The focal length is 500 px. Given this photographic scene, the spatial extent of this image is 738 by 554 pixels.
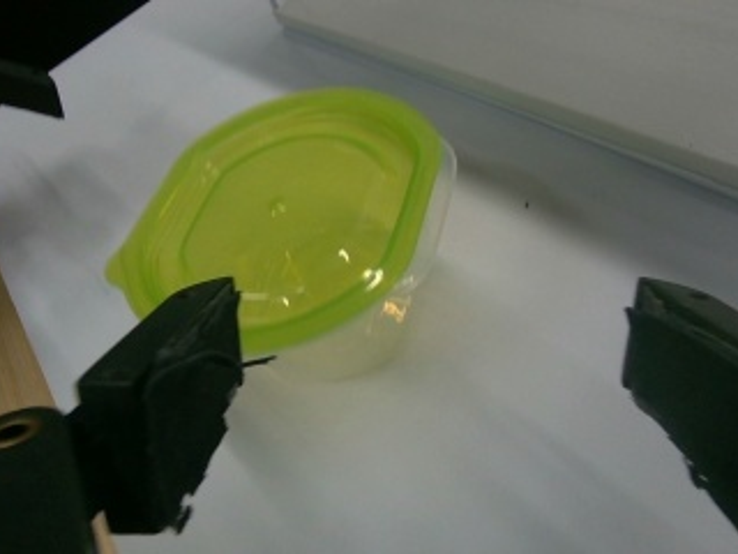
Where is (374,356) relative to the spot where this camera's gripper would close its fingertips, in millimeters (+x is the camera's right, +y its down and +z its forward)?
(-11, 22, 79)

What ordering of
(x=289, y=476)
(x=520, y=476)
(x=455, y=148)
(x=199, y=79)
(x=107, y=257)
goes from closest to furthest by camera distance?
(x=520, y=476), (x=289, y=476), (x=455, y=148), (x=107, y=257), (x=199, y=79)

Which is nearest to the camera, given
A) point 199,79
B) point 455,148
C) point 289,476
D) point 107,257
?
point 289,476

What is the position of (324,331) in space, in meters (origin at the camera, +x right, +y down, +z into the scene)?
(-0.012, 0.014, 0.130)

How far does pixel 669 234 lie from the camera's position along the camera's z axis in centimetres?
17.7

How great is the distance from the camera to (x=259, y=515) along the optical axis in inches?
6.85

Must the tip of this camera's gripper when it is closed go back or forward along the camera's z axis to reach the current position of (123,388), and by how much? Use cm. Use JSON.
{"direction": "back", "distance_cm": 4.8}

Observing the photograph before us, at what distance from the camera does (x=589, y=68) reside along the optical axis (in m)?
0.21

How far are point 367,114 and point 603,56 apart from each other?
116mm

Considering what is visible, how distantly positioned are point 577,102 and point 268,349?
0.16 meters

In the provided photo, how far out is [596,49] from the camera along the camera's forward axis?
0.711 ft

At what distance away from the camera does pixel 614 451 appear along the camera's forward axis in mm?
147

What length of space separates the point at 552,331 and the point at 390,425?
65 mm

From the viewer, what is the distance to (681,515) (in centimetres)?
13.3

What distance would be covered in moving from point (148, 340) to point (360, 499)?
0.12m

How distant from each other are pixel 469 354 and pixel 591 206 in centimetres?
7.7

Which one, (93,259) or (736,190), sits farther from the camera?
(93,259)

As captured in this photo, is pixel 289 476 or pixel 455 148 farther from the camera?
pixel 455 148

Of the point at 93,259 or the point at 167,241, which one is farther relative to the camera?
the point at 93,259

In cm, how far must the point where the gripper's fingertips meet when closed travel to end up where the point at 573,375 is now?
7.8

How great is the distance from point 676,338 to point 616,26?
19.9 cm

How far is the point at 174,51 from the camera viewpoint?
1.255 feet

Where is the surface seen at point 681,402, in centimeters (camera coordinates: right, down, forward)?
(5.1, 2.0, 7.9)

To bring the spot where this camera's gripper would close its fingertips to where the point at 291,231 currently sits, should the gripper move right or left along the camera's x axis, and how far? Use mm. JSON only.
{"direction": "left", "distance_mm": 39}

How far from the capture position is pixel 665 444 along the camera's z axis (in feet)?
0.47

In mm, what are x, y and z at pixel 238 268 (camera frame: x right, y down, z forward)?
(-43, -3, 167)

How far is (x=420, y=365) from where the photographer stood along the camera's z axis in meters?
0.18
